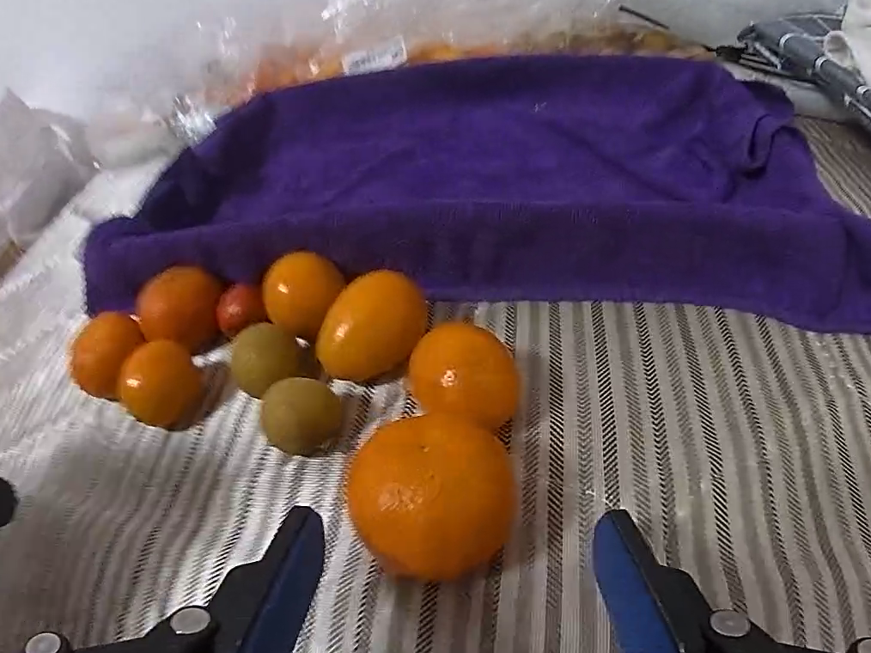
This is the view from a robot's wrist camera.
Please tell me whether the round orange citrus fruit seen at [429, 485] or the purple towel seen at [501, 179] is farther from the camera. the purple towel
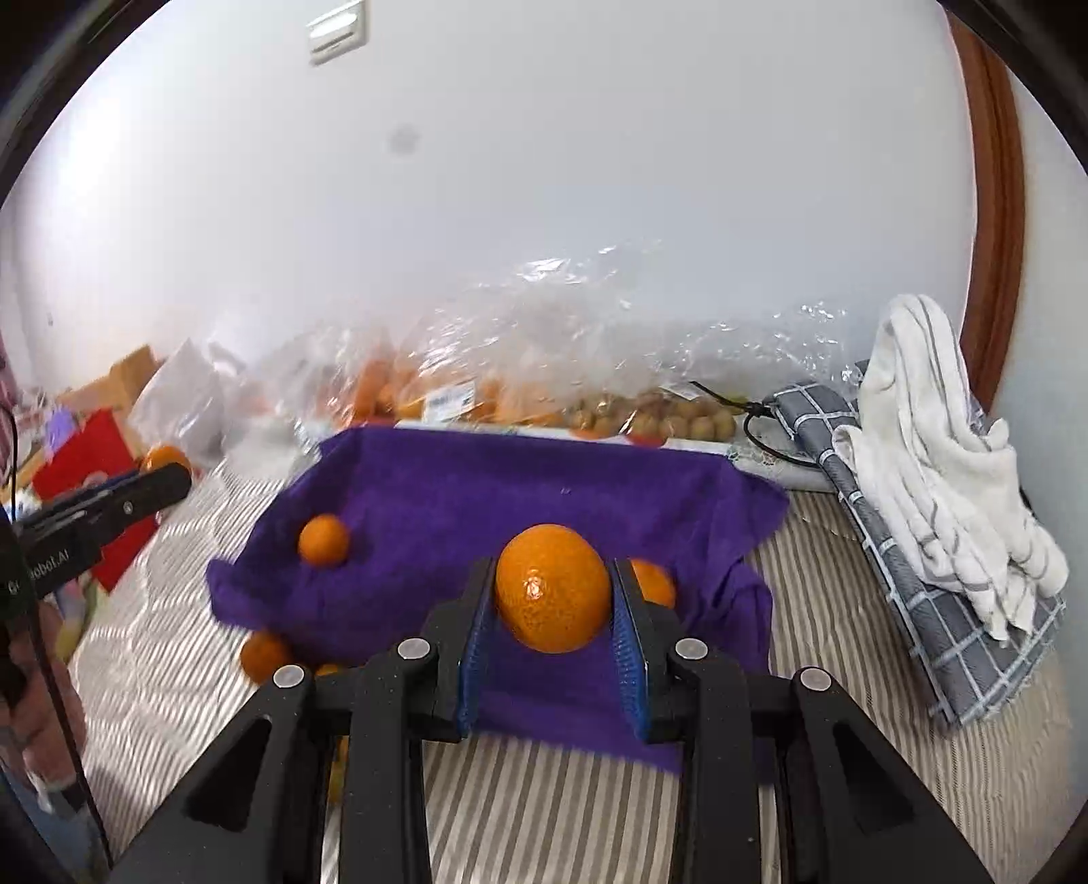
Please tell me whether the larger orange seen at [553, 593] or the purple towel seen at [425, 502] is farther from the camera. the purple towel
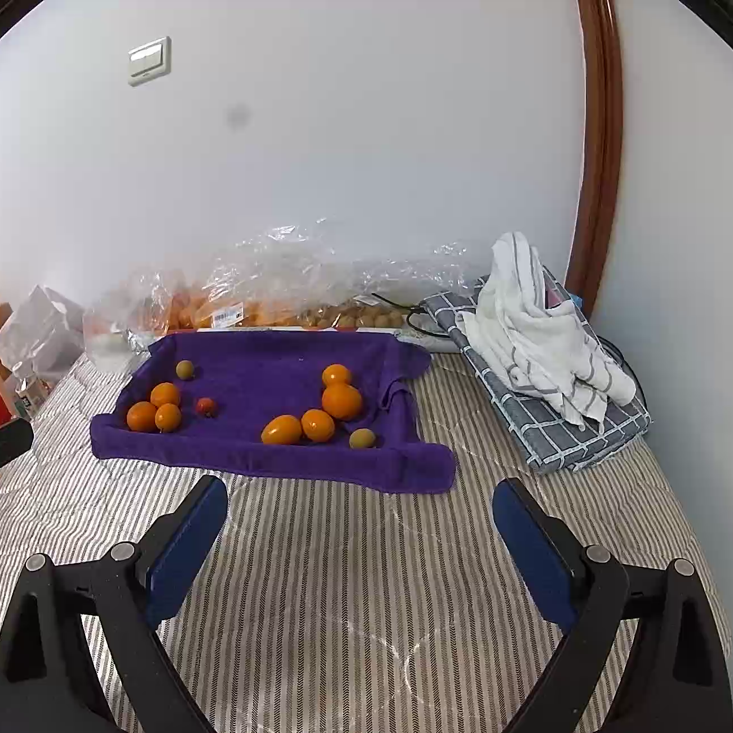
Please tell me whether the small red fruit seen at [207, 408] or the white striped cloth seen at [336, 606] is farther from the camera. the small red fruit
